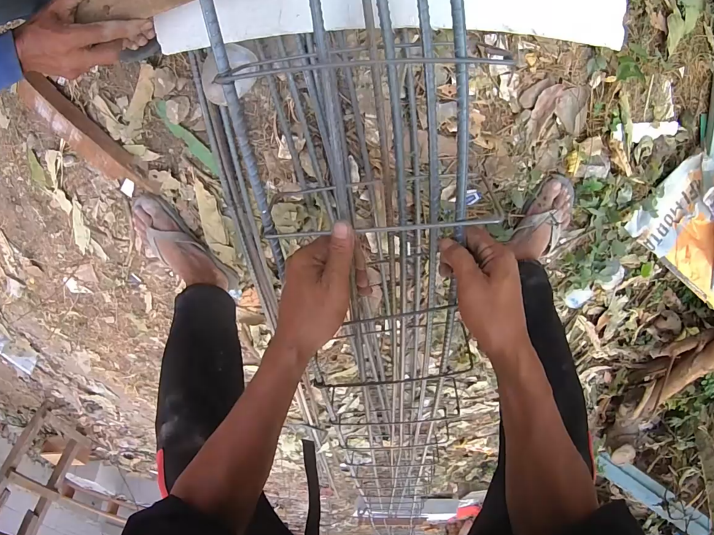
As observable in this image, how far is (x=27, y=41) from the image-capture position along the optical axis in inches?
8.67

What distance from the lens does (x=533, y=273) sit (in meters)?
0.60

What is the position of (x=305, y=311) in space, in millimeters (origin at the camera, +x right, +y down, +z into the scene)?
(-46, 40, 339)

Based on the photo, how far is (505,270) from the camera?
32.9cm

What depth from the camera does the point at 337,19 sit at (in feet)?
1.14

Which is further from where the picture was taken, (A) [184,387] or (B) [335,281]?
(A) [184,387]

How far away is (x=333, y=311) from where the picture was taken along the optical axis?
0.34 m

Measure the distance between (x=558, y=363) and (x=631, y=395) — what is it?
77.4 centimetres

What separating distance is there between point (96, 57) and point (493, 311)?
455mm

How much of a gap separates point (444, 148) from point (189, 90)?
410 mm

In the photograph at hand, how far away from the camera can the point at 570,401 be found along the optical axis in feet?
1.32

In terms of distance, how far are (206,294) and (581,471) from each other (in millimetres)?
632

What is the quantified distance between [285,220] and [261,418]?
0.39m

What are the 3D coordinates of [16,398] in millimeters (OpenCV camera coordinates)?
(-1962, 858, 1453)

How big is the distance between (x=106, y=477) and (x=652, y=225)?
3.08m

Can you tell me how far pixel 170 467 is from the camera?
35.6cm

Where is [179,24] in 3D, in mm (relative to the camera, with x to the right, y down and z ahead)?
(-196, -271, 326)

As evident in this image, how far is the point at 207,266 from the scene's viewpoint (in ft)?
2.26

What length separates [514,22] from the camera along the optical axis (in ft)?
1.14

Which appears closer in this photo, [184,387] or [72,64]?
[72,64]
